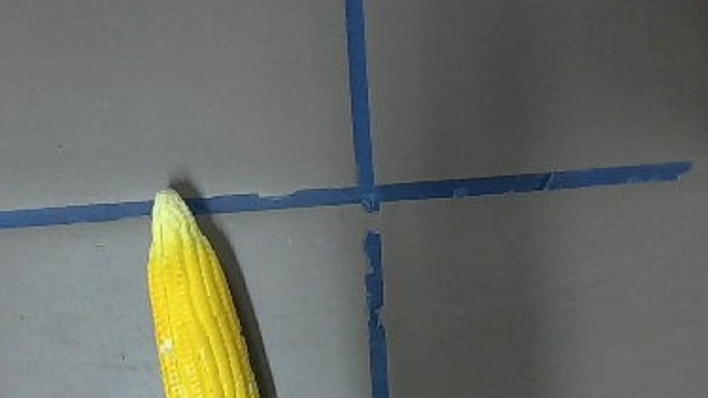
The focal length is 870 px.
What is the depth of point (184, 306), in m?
0.489
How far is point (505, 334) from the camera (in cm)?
51.6
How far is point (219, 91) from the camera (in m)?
0.493
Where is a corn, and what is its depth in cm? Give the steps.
Location: (210, 385)
Edges: (160, 360), (243, 341)
Size in the image = √((243 - 160)² + (360 - 341)²) = 85 px
Real size ≈ 4.8 cm
Distance = focal length · real size / size in the image = 870 · 4.8 / 85 = 49.1 cm
